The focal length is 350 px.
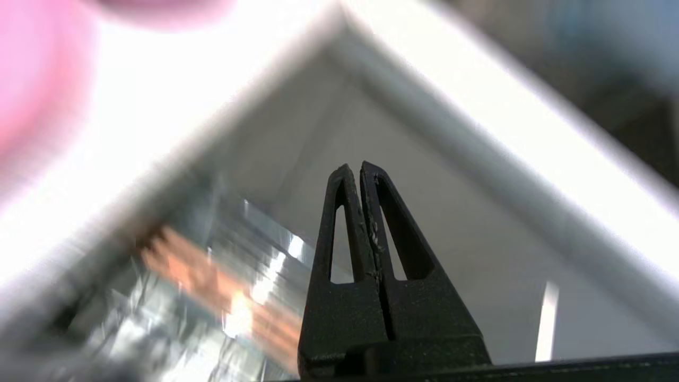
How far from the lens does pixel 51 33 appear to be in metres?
0.191

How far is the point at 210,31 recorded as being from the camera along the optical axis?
0.232m

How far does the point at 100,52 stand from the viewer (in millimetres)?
198

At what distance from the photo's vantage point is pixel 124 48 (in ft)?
0.672

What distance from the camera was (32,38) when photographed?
0.187m

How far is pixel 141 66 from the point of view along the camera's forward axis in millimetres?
207

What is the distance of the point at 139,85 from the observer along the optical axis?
0.204 meters

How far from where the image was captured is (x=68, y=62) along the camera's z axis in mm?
187

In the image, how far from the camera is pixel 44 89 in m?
0.178
